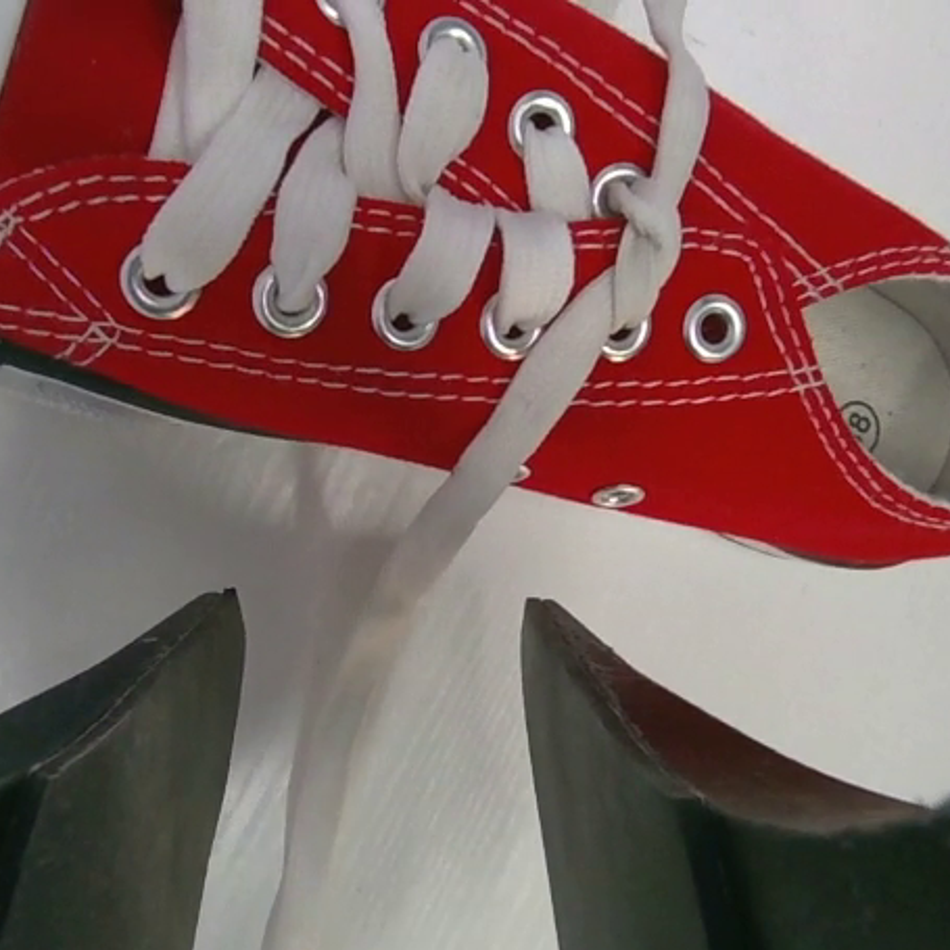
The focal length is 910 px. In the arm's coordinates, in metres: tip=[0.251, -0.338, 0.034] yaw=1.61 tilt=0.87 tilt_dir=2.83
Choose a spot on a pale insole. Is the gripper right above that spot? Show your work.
Pale insole: pixel (884, 364)
Spot straight below the gripper: (336, 586)
Offset right in the image ≈ 0.117 m
Offset up in the image ≈ 0.044 m
Image right, in the arm's axes = (cos(yaw), sin(yaw)) = (cos(1.61), sin(1.61)) = (-0.039, 0.999)
Image up, in the arm's axes = (-sin(yaw), cos(yaw)) = (-0.999, -0.039)
Move = offset right * image right + offset up * image up = 0.117 * (-0.039, 0.999) + 0.044 * (-0.999, -0.039) = (-0.049, 0.115) m
New position = tip + move = (0.251, -0.338) + (-0.049, 0.115) = (0.202, -0.223) m
Distance to move = sqrt((-0.049)^2 + 0.115^2) = 0.125 m
Lined up (within 0.02 m)? 0.125 >= 0.02, so no
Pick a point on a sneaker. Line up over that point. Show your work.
Sneaker: pixel (366, 230)
Spot straight below the gripper: (336, 586)
Offset right in the image ≈ -0.011 m (measured in the arm's xy plane; from this camera angle, the point appears right of the landing spot)
Offset up in the image ≈ 0.055 m
Image right, in the arm's axes = (cos(yaw), sin(yaw)) = (cos(1.61), sin(1.61)) = (-0.039, 0.999)
Image up, in the arm's axes = (-sin(yaw), cos(yaw)) = (-0.999, -0.039)
Move = offset right * image right + offset up * image up = -0.011 * (-0.039, 0.999) + 0.055 * (-0.999, -0.039) = (-0.055, -0.013) m
New position = tip + move = (0.251, -0.338) + (-0.055, -0.013) = (0.196, -0.351) m
Distance to move = sqrt((-0.055)^2 + (-0.013)^2) = 0.057 m
Lined up already (within 0.02 m)? 0.057 >= 0.02, so no
